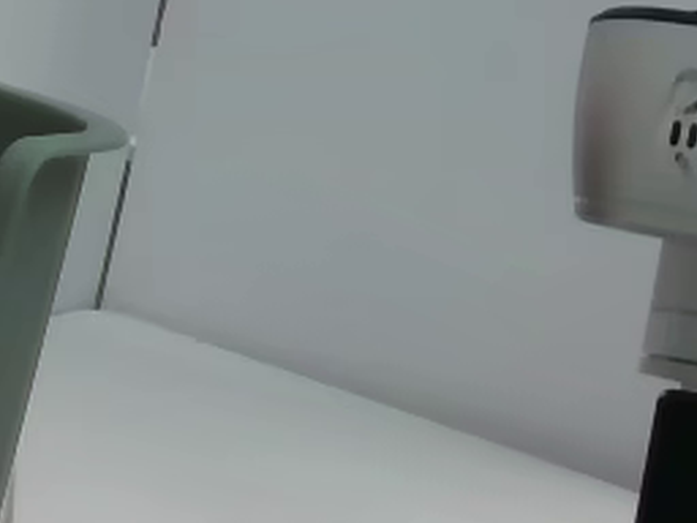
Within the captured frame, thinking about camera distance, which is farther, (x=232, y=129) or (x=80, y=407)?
(x=232, y=129)

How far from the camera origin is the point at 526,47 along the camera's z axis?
3.043ft

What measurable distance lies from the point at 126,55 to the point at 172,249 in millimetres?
123

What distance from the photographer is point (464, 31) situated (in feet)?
3.068

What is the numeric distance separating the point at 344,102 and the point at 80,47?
0.522ft

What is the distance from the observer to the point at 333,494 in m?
0.787

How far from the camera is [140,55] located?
0.969 meters

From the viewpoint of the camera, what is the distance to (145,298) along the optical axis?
100.7cm

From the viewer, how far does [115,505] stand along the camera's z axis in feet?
2.301

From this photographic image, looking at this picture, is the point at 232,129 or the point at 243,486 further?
the point at 232,129

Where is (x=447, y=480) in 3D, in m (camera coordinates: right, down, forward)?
(0.049, 0.109, 0.849)

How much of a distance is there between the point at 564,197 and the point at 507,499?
18.2 centimetres

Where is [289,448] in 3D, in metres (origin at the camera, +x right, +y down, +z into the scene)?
(-0.029, 0.093, 0.835)

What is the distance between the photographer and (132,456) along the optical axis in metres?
0.768

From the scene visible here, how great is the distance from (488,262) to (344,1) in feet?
0.558

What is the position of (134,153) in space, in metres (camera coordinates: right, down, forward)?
(-0.129, -0.065, 0.998)

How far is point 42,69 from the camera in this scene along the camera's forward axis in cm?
86.6

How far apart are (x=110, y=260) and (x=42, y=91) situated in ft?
0.543

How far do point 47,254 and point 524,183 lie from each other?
0.592 meters

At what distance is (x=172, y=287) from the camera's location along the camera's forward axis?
1000 millimetres
